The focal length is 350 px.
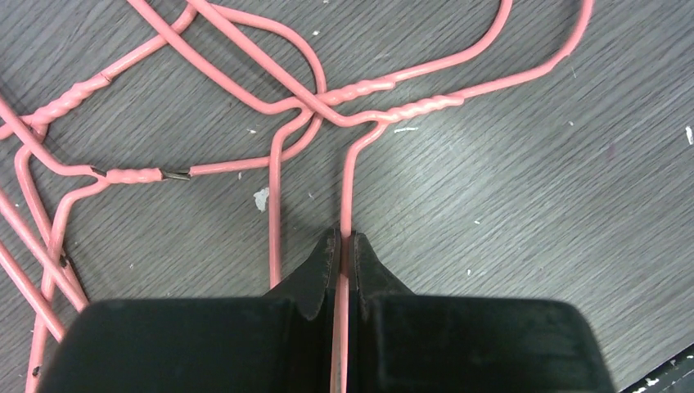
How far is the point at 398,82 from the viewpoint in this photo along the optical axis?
0.460 feet

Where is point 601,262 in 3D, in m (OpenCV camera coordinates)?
(0.119, 0.030, 0.164)

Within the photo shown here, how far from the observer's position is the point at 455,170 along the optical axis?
15.0cm

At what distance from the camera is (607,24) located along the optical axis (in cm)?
14.0

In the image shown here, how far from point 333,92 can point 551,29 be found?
3.57 inches

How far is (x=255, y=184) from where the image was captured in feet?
0.48

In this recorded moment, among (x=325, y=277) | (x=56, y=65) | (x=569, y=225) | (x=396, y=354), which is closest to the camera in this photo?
(x=396, y=354)

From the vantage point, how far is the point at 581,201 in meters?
0.16

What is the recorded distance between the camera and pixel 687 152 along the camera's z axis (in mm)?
154

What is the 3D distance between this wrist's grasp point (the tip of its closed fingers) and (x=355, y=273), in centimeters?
5.2

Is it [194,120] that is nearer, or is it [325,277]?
[325,277]

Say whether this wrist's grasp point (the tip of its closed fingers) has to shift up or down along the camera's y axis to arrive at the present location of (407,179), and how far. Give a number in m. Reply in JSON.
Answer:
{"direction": "up", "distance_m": 0.026}

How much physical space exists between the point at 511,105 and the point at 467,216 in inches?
1.95

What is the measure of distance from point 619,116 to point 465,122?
0.07m

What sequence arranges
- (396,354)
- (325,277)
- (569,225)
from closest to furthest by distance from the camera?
(396,354), (325,277), (569,225)

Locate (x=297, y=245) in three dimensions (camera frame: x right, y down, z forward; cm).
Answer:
(-2.1, 2.0, 15.2)

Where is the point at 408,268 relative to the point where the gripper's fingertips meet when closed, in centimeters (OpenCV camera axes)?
(3.0, 1.3, 0.9)

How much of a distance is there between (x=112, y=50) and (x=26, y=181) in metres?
0.06

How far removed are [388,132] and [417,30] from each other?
4.0 cm

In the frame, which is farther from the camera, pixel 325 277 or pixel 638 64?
pixel 638 64

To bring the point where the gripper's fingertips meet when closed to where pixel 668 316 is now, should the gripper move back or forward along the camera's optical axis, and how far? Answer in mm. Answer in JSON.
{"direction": "forward", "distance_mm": 23}

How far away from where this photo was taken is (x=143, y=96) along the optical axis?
0.443 feet

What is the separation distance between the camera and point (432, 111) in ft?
0.47

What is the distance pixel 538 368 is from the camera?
0.03 m

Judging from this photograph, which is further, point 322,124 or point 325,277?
point 322,124

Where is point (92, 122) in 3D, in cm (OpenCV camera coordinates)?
(-9.8, -3.0, 13.6)

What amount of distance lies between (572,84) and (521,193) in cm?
4.9
